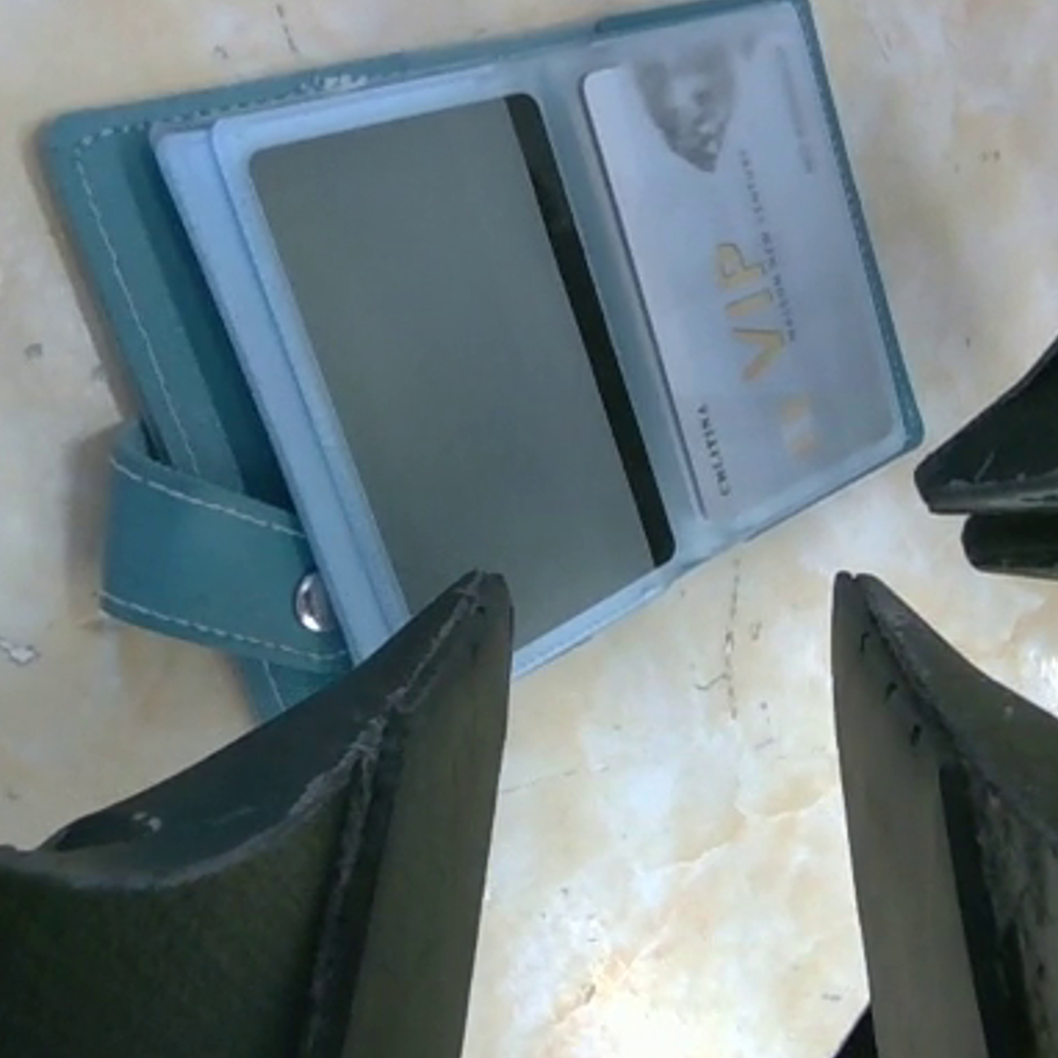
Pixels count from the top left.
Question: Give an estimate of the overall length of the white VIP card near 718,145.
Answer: ~8.9 centimeters

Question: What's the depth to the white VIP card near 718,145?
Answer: ~22.4 centimeters

